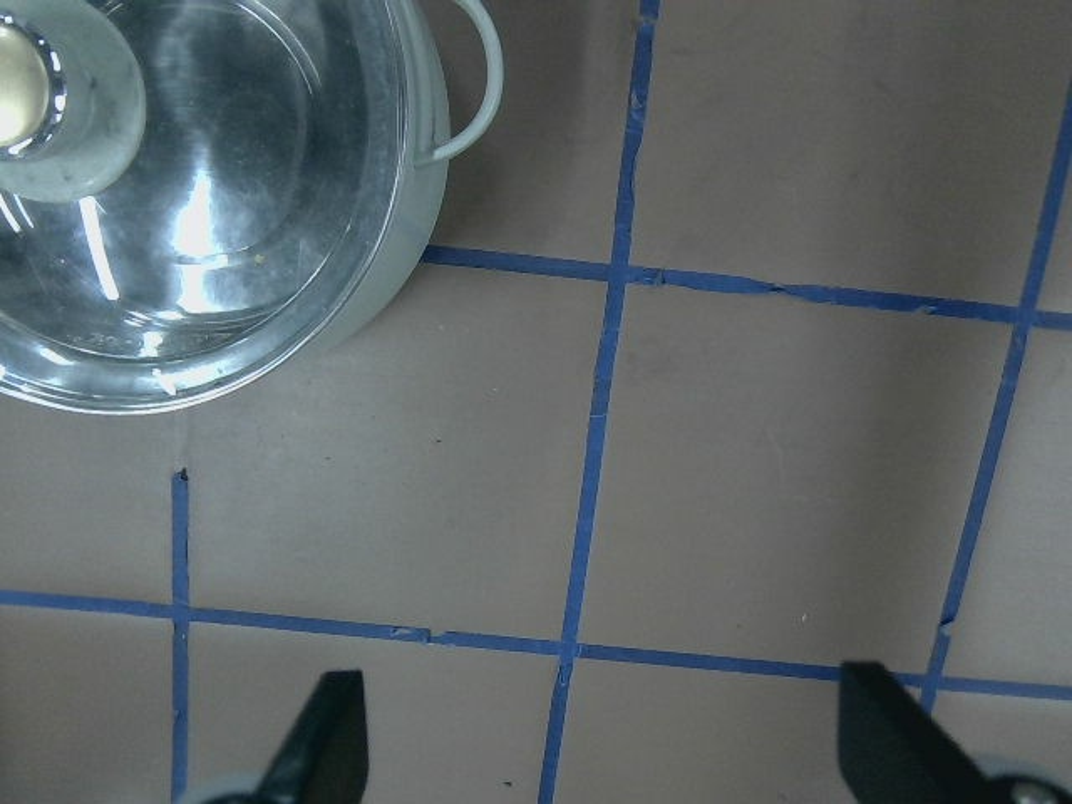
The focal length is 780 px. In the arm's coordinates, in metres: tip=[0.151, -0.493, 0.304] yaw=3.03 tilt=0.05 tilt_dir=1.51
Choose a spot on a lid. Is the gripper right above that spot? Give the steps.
Lid: pixel (220, 220)
Where the gripper would land: (559, 417)
Error right in the picture ~ -0.168 m
Error up in the picture ~ 0.113 m
Picture right, in the arm's axes = (cos(yaw), sin(yaw)) = (cos(3.03), sin(3.03)) = (-0.994, 0.111)
Picture up, in the arm's axes = (-sin(yaw), cos(yaw)) = (-0.111, -0.994)
Move = error right * picture right + error up * picture up = -0.168 * (-0.994, 0.111) + 0.113 * (-0.111, -0.994) = (0.154, -0.131) m
Target = tip + move = (0.151, -0.493) + (0.154, -0.131) = (0.305, -0.624) m
Length of the move = sqrt(0.154**2 + (-0.131)**2) = 0.202 m
Lined up (within 0.02 m)? 0.202 >= 0.02, so no
